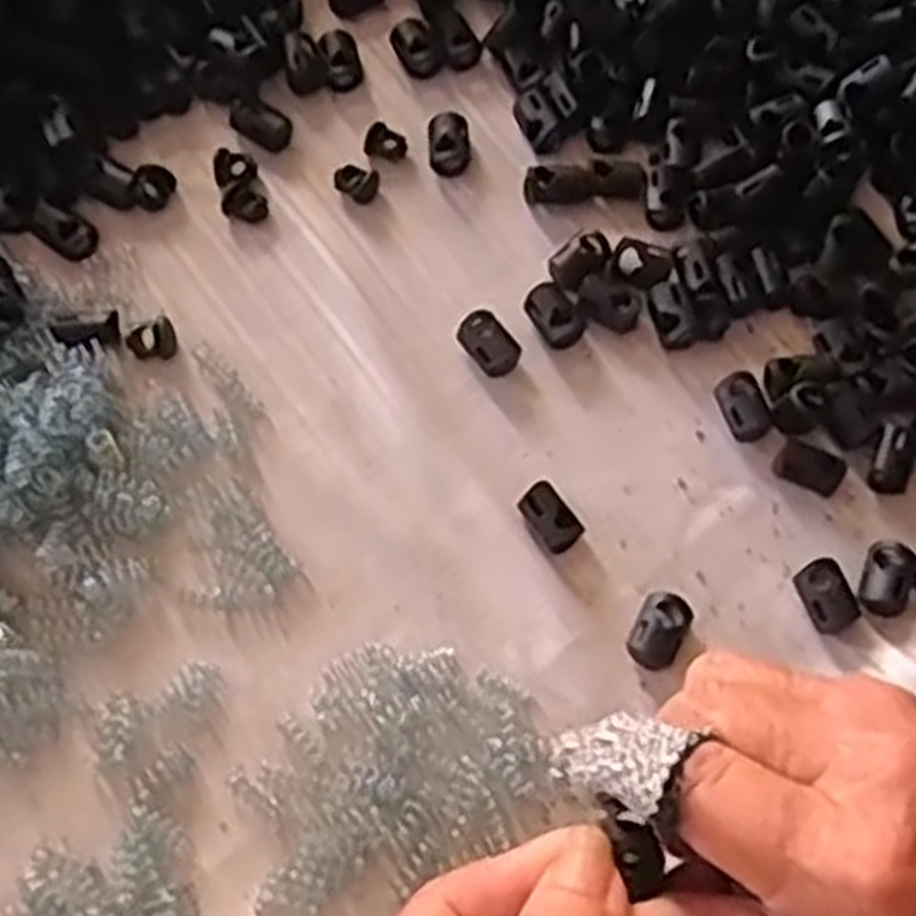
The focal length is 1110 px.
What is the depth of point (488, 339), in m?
0.34
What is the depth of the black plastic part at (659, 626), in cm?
30.7
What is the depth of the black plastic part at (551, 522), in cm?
31.9
